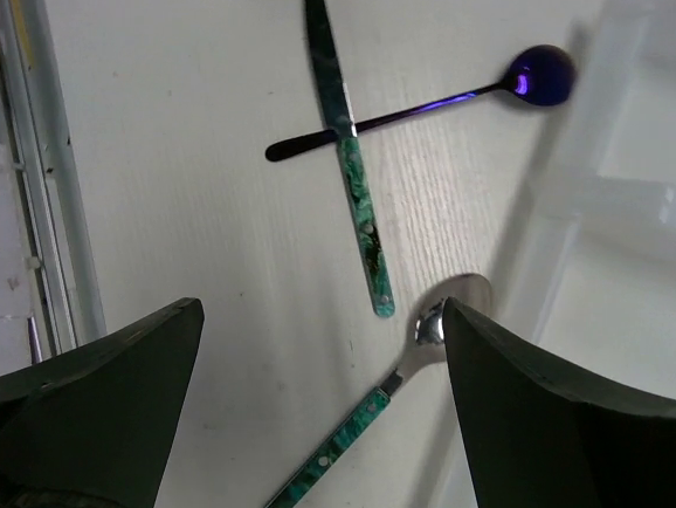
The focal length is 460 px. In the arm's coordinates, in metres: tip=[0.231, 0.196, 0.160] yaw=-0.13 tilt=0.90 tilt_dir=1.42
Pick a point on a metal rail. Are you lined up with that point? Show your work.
Metal rail: pixel (25, 158)
Where the gripper would land, going straight down: (325, 287)
Offset right in the picture ≈ -0.199 m
Offset up in the picture ≈ 0.083 m
Picture right, in the arm's axes = (cos(yaw), sin(yaw)) = (cos(-0.13), sin(-0.13)) = (0.992, -0.130)
Picture up, in the arm's axes = (-sin(yaw), cos(yaw)) = (0.130, 0.992)
Move = offset right × picture right + offset up × picture up = -0.199 × (0.992, -0.130) + 0.083 × (0.130, 0.992) = (-0.187, 0.108) m
Target = tip + move = (0.231, 0.196) + (-0.187, 0.108) = (0.044, 0.304) m
Length of the move = √((-0.187)² + 0.108²) = 0.216 m
Lined up (within 0.02 m)? 0.216 ≥ 0.02, so no
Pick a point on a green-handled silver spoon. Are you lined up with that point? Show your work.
Green-handled silver spoon: pixel (357, 433)
Where the gripper would land, going straight down: (325, 287)
Offset right in the picture ≈ 0.020 m
Offset up in the picture ≈ -0.092 m
Picture right, in the arm's axes = (cos(yaw), sin(yaw)) = (cos(-0.13), sin(-0.13)) = (0.992, -0.130)
Picture up, in the arm's axes = (-sin(yaw), cos(yaw)) = (0.130, 0.992)
Move = offset right × picture right + offset up × picture up = 0.020 × (0.992, -0.130) + (-0.092) × (0.130, 0.992) = (0.008, -0.094) m
Target = tip + move = (0.231, 0.196) + (0.008, -0.094) = (0.239, 0.102) m
Length of the move = √(0.008² + (-0.094)²) = 0.094 m
Lined up (within 0.02 m)? 0.094 ≥ 0.02, so no
